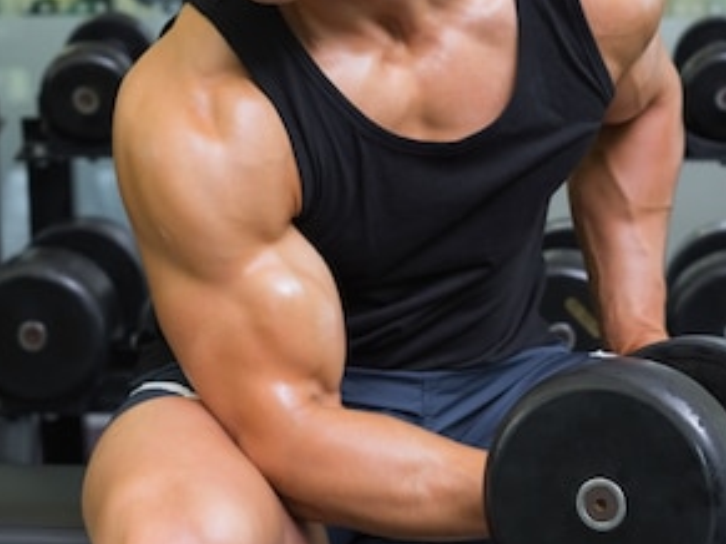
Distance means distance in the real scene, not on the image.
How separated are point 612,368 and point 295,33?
46cm

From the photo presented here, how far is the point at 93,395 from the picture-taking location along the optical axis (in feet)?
9.61

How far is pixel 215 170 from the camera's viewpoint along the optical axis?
1636 millimetres

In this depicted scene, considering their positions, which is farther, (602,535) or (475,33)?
(475,33)

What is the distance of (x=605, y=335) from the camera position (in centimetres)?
201

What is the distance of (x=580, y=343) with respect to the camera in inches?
117

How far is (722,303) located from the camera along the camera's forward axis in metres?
2.96

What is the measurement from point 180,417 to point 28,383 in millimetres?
1225

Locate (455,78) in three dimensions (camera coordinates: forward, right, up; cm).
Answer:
(178, 8, 18)

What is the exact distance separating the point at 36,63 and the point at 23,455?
155 centimetres

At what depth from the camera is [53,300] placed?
2896 millimetres

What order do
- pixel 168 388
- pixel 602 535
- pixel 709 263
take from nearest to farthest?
pixel 602 535, pixel 168 388, pixel 709 263

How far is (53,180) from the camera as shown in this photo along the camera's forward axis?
11.8 feet

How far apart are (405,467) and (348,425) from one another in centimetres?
6

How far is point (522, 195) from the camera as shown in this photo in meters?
1.82

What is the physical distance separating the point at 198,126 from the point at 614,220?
1.72ft

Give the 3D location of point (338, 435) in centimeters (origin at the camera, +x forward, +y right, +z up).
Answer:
(165, -2, -14)

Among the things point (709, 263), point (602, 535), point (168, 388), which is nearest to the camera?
point (602, 535)

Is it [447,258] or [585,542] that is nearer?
[585,542]

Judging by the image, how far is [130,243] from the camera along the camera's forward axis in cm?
360

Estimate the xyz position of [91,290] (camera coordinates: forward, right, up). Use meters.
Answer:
(2.93, -0.40, -0.03)

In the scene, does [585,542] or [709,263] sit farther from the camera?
[709,263]

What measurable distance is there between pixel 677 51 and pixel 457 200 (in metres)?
2.19
